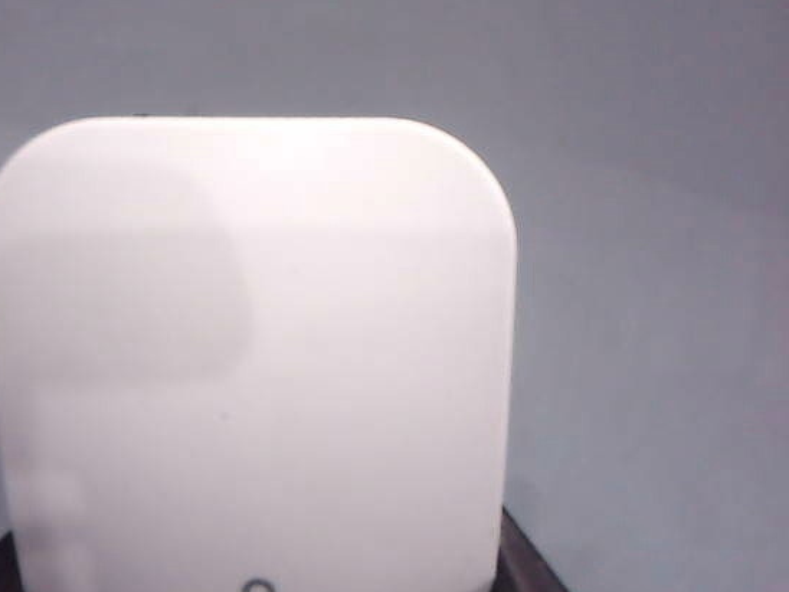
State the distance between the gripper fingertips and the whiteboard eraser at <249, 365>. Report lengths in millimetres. 32
